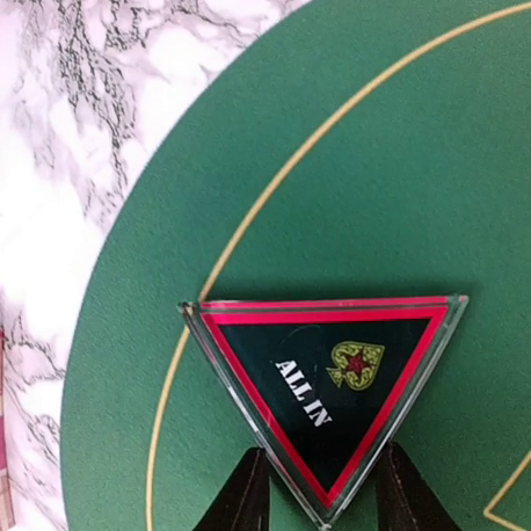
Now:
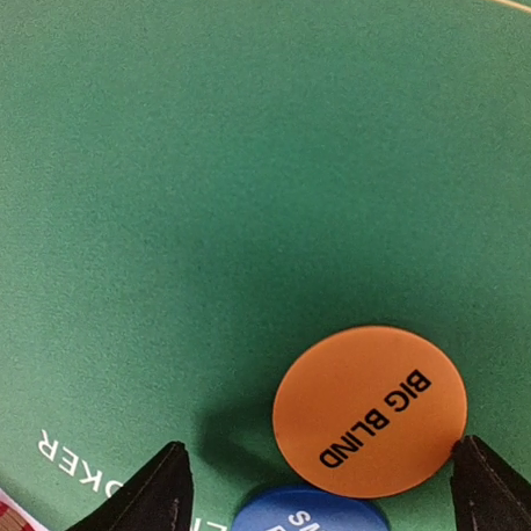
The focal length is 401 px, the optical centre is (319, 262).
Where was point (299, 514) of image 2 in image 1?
out of view
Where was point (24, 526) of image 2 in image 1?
out of view
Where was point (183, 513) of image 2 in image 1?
on the gripper
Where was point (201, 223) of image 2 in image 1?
out of view
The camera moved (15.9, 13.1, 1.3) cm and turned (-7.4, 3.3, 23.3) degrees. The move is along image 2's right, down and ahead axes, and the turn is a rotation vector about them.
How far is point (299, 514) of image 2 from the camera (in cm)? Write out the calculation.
Same point in image 1: out of view, so can't triangulate
Depth ≈ 9.7 cm
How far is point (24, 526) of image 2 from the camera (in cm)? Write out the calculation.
Same point in image 1: out of view, so can't triangulate
Depth ≈ 11.0 cm
